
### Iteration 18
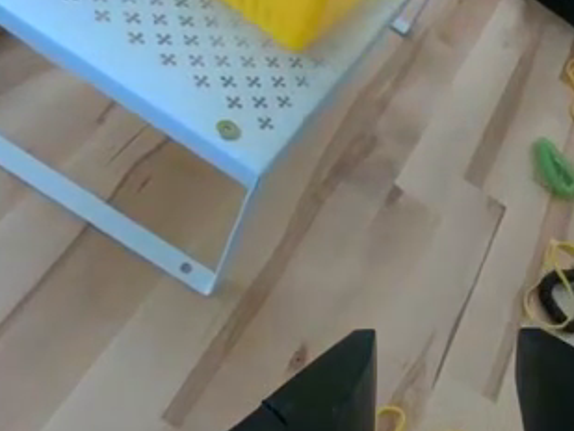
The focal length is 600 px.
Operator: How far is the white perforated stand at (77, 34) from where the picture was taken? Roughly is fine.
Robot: Approx. 0.26 m

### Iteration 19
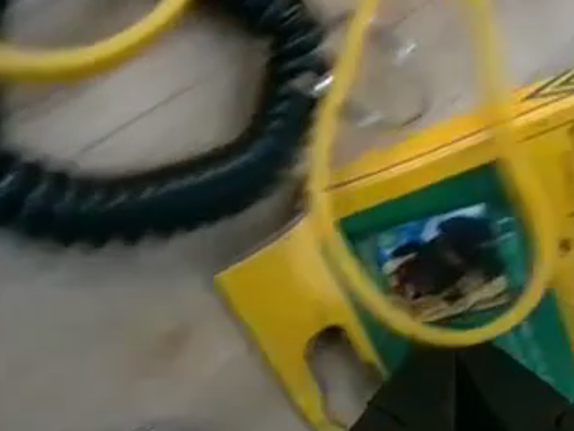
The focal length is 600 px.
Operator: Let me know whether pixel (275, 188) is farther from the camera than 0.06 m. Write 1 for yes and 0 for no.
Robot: 1
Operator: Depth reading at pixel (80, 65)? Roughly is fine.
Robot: Approx. 0.08 m

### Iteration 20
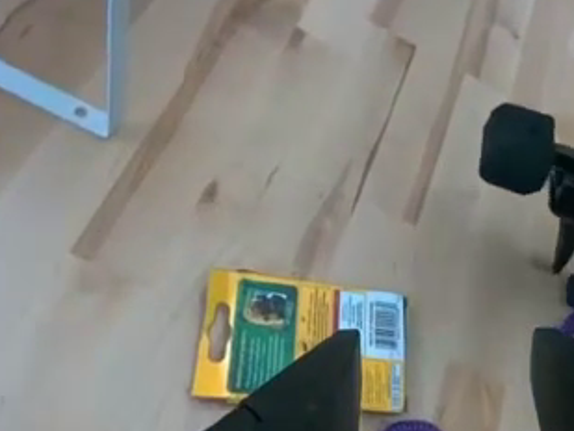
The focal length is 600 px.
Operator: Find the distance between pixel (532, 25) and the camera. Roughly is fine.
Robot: Approx. 0.52 m
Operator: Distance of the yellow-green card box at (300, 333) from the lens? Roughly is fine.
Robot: Approx. 0.33 m

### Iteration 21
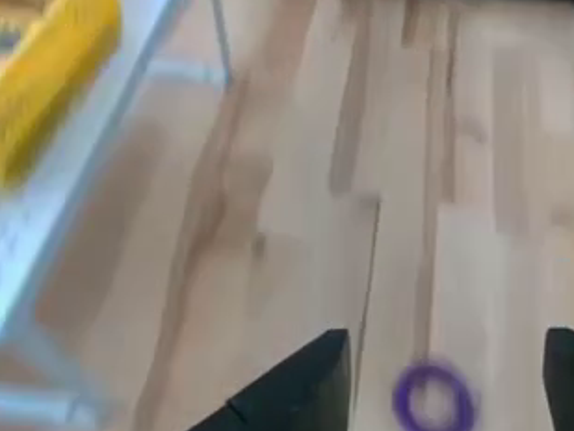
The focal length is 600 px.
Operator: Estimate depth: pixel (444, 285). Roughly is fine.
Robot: Approx. 0.41 m

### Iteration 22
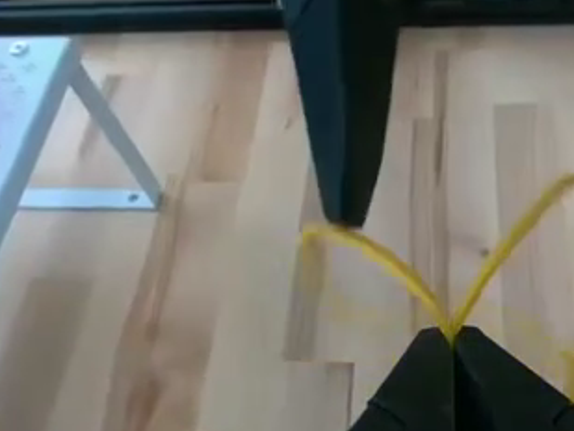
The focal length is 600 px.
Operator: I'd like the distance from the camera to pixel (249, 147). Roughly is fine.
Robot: Approx. 0.45 m

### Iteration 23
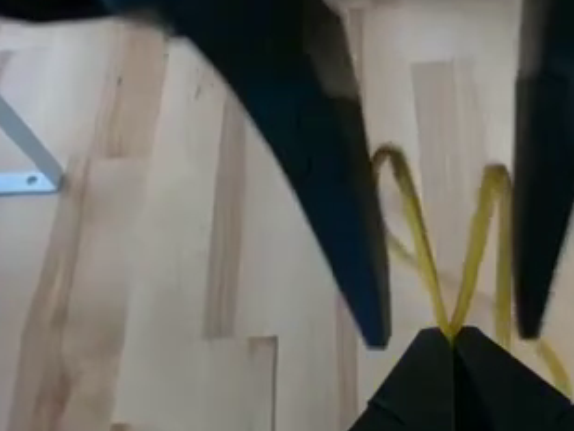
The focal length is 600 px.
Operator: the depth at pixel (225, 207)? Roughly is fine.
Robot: Approx. 0.39 m
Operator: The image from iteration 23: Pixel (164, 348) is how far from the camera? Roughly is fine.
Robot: Approx. 0.35 m
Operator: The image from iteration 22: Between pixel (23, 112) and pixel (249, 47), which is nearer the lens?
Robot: Pixel (23, 112)
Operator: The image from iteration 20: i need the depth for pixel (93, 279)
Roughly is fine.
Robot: Approx. 0.33 m
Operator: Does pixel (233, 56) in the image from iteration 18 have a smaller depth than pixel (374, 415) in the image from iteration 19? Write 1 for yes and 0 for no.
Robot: 0
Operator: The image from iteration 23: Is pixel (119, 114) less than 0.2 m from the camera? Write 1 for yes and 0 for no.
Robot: 0
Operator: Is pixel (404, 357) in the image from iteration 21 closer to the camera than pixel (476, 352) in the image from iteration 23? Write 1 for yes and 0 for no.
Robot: 0
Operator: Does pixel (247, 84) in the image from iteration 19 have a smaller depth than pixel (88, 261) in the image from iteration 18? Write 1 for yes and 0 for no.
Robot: 1
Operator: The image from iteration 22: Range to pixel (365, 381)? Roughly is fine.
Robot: Approx. 0.34 m
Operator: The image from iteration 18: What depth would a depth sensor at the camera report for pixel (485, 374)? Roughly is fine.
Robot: Approx. 0.38 m
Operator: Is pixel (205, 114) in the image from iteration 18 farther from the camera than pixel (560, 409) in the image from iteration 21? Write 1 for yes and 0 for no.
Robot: 1
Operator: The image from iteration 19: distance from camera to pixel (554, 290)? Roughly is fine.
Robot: Approx. 0.09 m
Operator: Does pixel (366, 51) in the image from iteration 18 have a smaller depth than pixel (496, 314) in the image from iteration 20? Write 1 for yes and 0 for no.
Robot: 1
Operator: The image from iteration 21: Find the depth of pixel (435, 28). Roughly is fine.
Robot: Approx. 0.58 m
